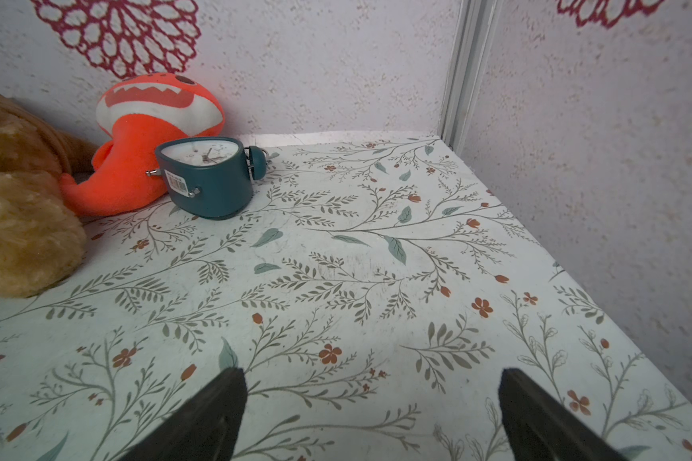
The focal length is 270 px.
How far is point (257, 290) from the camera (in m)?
0.228
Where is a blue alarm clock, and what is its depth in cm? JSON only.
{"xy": [205, 170], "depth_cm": 26.2}
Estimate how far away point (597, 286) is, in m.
0.281
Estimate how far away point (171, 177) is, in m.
0.270
